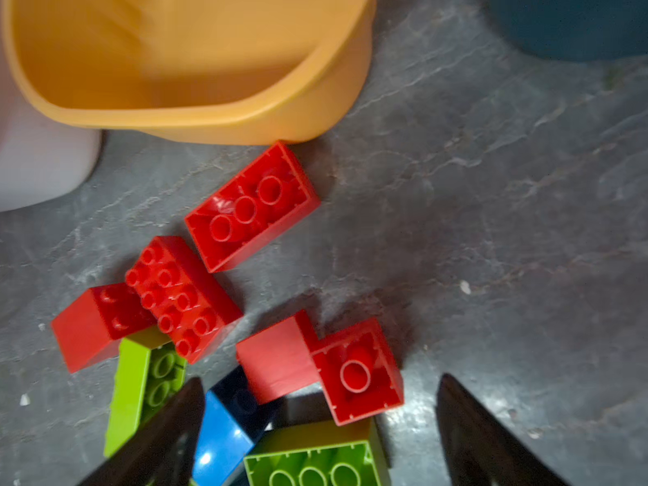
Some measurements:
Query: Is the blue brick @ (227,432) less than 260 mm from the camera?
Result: Yes
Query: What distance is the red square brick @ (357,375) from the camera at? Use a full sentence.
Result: From the viewpoint of this photo, the red square brick @ (357,375) is 124 mm away.
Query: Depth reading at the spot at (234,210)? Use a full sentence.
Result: The spot at (234,210) has a depth from the camera of 136 mm.
